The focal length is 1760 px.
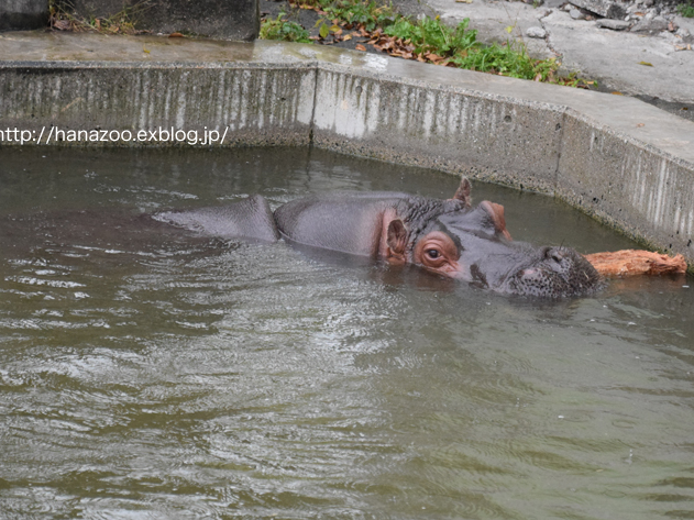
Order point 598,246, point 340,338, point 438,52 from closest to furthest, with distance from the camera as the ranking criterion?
1. point 340,338
2. point 598,246
3. point 438,52

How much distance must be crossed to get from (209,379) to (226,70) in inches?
334

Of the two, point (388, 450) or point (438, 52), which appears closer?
point (388, 450)

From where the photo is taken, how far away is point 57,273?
34.1ft

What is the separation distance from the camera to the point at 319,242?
1158cm

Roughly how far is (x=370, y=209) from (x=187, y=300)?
1915 millimetres

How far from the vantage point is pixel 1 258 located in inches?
418

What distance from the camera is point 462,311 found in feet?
32.6

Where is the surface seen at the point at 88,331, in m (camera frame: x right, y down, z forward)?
(-1.30, 0.36, 8.84)

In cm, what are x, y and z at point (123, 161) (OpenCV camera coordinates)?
(-193, -86, 1525)

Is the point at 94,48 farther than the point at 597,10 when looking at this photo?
No

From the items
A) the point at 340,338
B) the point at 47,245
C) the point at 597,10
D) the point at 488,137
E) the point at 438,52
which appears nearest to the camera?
the point at 340,338

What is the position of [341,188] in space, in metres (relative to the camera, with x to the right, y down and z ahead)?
(-0.05, -0.60, 14.77)

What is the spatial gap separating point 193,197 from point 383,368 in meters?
5.61

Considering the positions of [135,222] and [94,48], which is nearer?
[135,222]

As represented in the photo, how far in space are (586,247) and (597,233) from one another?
79cm

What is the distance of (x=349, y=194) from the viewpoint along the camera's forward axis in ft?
39.0

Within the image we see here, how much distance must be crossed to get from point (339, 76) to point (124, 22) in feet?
9.32

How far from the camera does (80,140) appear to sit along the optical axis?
51.5 ft

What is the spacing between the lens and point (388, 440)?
710 centimetres

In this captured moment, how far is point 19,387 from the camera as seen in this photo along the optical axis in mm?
7543

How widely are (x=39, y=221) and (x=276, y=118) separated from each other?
5.20 metres

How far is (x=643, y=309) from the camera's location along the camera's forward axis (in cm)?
1065
